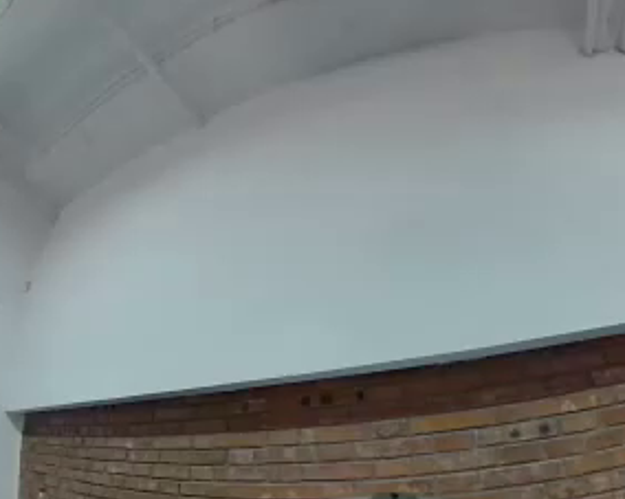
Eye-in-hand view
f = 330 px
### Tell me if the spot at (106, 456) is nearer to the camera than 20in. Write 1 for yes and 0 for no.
0

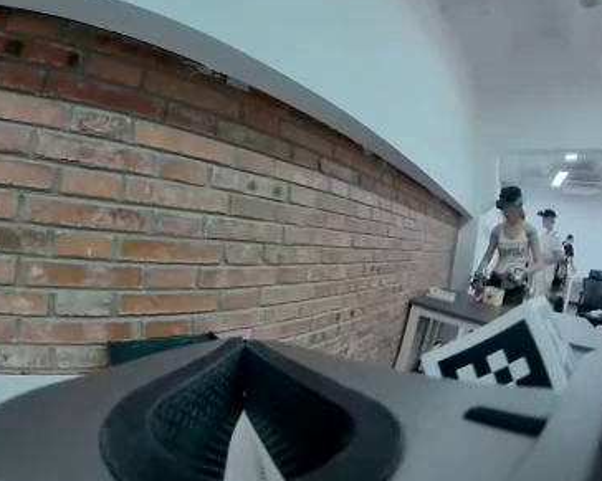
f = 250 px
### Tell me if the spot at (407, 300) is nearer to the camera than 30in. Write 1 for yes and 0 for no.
0

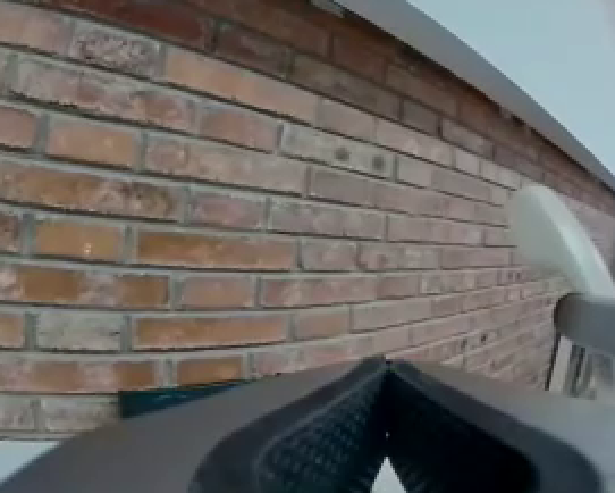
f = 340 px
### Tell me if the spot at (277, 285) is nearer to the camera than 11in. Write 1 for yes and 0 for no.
0

